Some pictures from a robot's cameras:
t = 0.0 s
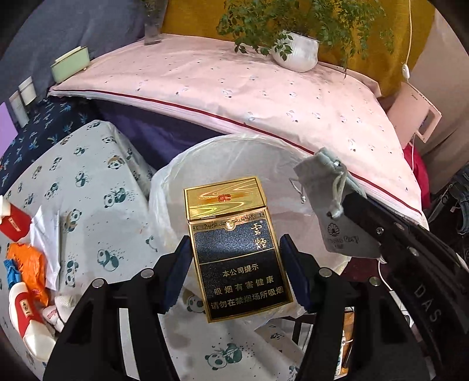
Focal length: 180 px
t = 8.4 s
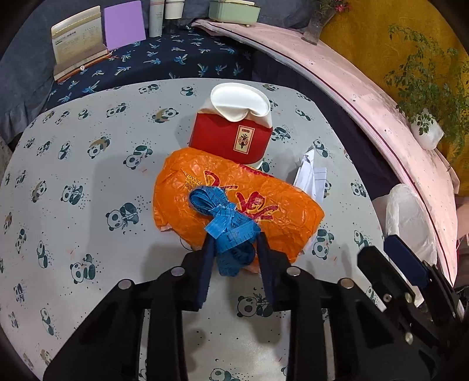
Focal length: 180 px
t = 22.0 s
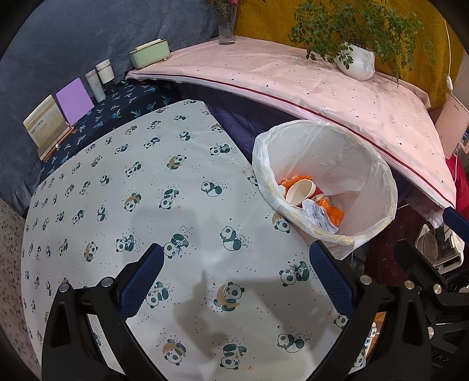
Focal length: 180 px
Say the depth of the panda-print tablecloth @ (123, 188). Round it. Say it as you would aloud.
Twenty-eight centimetres
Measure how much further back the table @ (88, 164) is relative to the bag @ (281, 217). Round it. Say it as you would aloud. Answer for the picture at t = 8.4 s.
Three centimetres
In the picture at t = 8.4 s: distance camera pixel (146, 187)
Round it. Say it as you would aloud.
Seventeen centimetres
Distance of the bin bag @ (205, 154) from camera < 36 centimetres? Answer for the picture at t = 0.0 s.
Yes
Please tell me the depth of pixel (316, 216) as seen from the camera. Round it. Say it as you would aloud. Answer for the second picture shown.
Fourteen centimetres
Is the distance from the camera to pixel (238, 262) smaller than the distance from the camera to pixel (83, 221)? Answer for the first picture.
Yes
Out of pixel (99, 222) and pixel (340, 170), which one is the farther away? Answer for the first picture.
Pixel (99, 222)
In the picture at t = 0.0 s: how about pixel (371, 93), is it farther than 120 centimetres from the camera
No
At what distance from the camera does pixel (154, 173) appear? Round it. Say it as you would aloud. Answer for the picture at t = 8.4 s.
Eighteen centimetres
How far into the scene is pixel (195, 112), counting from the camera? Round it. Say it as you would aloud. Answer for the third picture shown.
Thirty-nine centimetres
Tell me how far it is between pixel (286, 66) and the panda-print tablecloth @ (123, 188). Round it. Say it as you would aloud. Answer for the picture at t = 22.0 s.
Sixty centimetres
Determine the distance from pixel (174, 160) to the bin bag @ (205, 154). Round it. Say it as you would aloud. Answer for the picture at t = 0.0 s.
Five centimetres
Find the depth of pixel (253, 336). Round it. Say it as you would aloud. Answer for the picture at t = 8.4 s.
Twelve centimetres
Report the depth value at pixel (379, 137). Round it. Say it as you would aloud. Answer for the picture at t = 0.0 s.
Thirty-four centimetres
